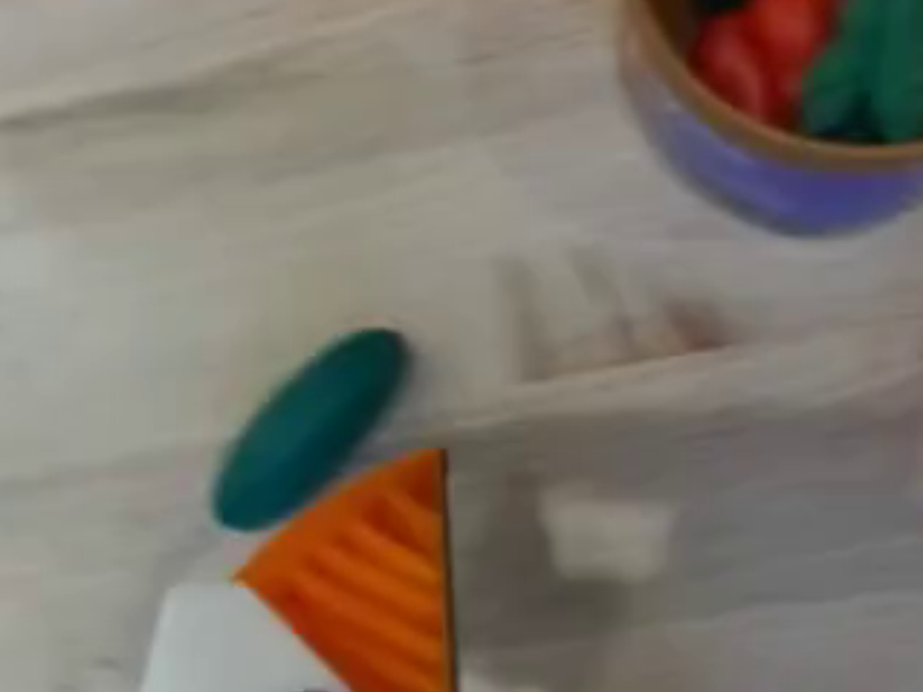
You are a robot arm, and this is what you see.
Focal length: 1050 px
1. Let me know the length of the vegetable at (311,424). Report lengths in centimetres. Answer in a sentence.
The actual length of the vegetable at (311,424) is close to 9.0 cm.
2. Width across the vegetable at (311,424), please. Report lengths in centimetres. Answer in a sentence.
To grasp the vegetable at (311,424), the gripper must open about 3.6 cm.
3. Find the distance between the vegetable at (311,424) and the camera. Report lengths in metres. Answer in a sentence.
Along the camera's viewing axis, the vegetable at (311,424) is 0.363 m out.
